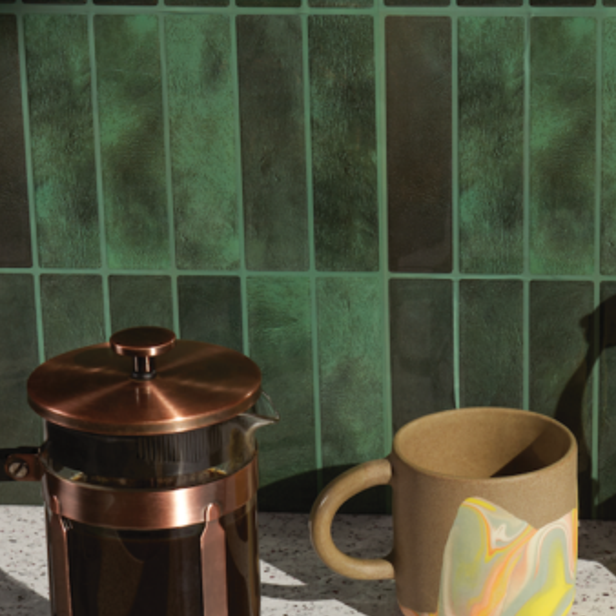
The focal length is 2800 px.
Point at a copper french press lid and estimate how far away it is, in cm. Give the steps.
Pixel: (144, 385)
Endpoints: (28, 390), (261, 379)
Size in pixels = sqrt((261 - 28)^2 + (390 - 379)^2) = 233 px
Real size: about 10.7 cm
Distance = focal length * real size / size in pixels = 2800 * 10.7 / 233 = 128.6 cm
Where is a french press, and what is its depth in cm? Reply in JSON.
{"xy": [137, 560], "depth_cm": 128.1}
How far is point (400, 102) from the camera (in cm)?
155.1
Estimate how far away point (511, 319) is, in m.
1.583
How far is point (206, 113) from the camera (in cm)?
156.1
